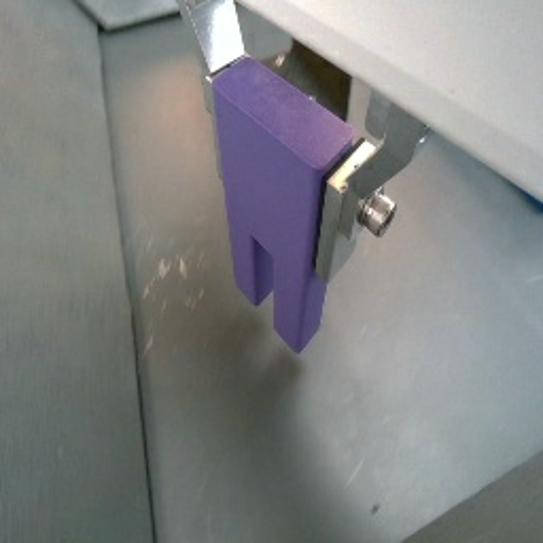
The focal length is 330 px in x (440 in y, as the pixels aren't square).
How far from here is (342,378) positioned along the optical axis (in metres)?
0.204

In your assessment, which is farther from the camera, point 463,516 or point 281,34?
point 281,34

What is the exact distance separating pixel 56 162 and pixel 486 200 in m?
0.343

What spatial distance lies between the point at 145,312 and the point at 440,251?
220mm

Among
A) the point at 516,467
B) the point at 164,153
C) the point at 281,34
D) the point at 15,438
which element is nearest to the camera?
the point at 15,438

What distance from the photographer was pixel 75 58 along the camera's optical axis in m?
0.361

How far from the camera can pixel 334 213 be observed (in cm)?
11.4

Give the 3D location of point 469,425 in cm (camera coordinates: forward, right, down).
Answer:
(18.6, 11.6, 6.6)

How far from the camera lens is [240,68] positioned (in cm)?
13.2

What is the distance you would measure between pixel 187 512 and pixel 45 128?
0.798 feet

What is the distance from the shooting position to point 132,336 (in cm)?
21.3

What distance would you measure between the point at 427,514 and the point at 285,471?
74mm

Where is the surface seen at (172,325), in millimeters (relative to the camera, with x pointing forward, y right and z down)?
(228, -64, 28)

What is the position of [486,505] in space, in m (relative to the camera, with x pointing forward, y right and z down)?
(0.158, 0.106, 0.085)

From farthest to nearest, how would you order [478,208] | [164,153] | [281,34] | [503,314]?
[281,34]
[164,153]
[478,208]
[503,314]

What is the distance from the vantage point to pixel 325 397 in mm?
198

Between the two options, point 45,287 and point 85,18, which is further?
point 85,18

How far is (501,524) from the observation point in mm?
146

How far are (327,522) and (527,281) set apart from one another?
18.9cm

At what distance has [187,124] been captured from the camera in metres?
0.343

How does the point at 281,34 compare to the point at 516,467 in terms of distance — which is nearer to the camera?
the point at 516,467

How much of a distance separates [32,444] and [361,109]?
336mm

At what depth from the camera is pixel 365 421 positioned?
0.626ft
